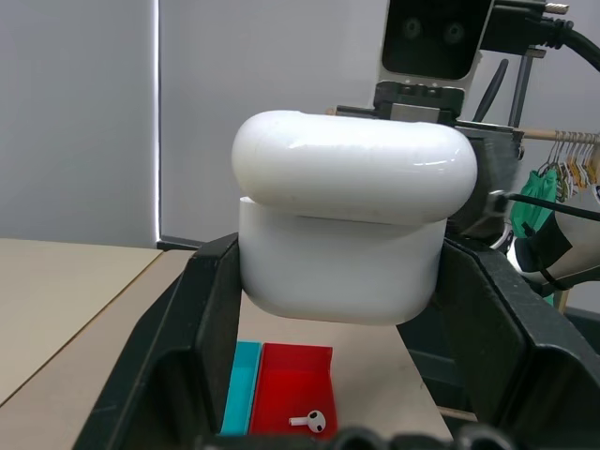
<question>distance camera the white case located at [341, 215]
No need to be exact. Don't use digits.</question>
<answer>Eight centimetres.</answer>
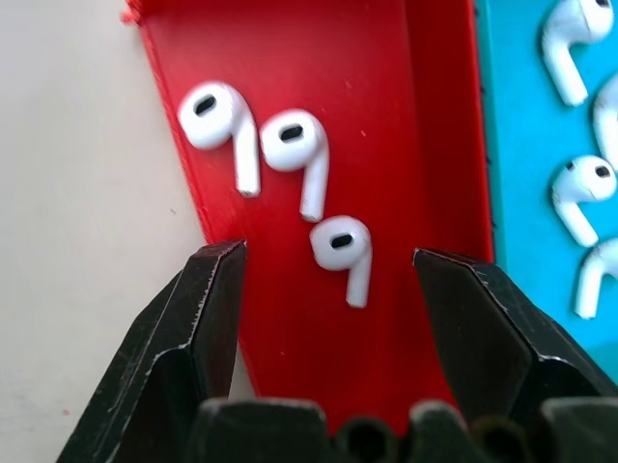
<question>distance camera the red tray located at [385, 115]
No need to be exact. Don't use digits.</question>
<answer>Eleven centimetres.</answer>
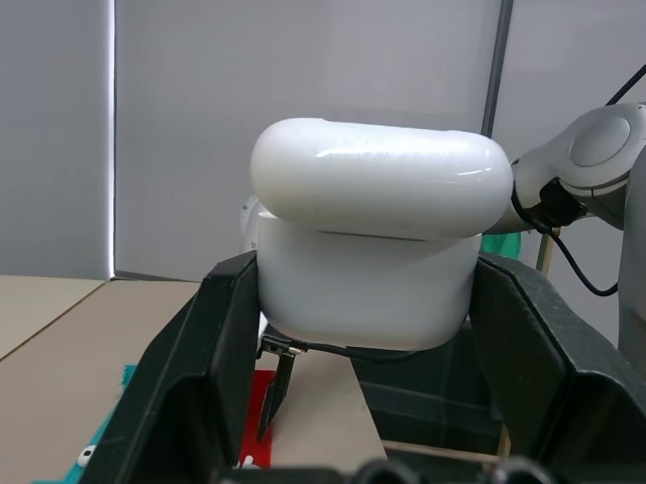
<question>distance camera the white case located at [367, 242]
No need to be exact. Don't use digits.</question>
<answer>Nine centimetres.</answer>
